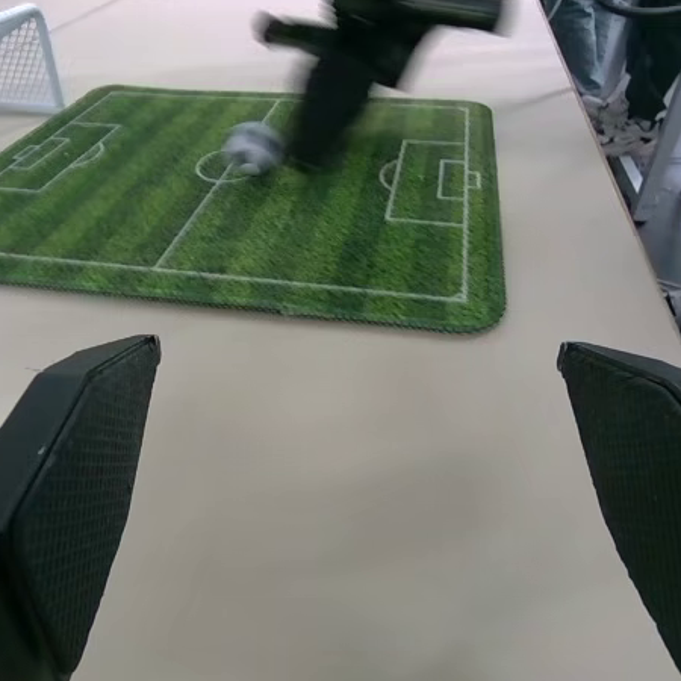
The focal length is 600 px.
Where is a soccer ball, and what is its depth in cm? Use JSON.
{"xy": [254, 147], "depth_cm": 25.9}
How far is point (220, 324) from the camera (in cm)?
18.4
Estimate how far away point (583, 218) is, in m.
0.224
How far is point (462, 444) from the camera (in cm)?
14.3
